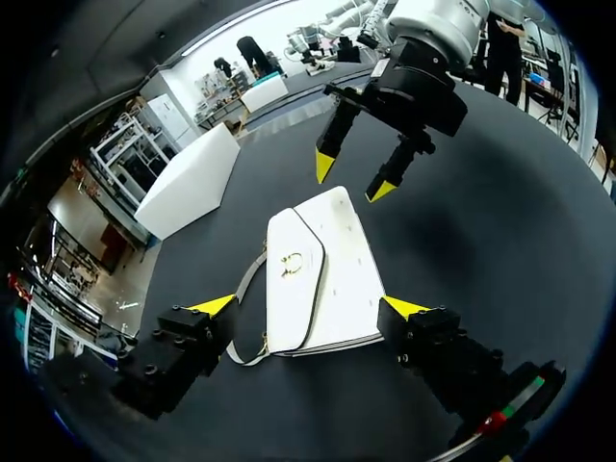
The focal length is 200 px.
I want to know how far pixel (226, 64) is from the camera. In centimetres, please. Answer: 325.1 cm
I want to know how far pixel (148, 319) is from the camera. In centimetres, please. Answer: 37.7 cm
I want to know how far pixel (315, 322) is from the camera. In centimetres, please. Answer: 18.4 cm
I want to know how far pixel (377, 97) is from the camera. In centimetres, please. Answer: 16.2 cm
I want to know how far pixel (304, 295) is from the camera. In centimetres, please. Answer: 20.7 cm
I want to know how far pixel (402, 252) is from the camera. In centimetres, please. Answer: 25.2 cm
